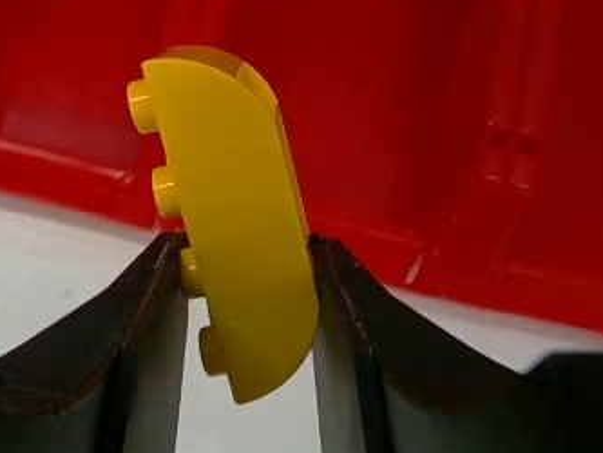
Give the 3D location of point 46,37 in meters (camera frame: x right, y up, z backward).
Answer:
(-0.120, 0.089, -0.322)

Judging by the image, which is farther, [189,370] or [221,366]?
[189,370]

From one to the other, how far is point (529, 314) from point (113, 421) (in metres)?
0.260

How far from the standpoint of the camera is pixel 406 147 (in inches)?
13.04

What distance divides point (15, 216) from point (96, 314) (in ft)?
0.777

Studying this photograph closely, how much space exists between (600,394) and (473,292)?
271 mm

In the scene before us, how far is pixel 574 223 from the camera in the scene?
13.36 inches

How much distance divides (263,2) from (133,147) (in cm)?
9.2

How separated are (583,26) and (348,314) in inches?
11.97

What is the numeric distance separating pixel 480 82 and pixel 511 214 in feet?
0.180

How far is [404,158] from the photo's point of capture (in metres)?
0.331

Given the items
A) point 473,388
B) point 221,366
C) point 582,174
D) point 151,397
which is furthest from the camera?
point 582,174

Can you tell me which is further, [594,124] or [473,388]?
[594,124]

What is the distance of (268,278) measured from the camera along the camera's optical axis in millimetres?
124

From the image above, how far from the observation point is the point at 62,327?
95mm

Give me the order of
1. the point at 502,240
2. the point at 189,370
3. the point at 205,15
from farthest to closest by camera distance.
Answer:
the point at 189,370 > the point at 502,240 > the point at 205,15

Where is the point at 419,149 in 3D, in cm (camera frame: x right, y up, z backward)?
(5.4, 3.6, -33.1)

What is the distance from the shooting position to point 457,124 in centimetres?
30.1

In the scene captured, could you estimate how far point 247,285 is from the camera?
0.124m

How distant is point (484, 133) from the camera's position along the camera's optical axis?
0.869ft

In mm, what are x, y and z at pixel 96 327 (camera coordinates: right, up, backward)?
(-27, -13, -94)

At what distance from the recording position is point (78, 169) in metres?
0.275

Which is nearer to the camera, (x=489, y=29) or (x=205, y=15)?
(x=205, y=15)
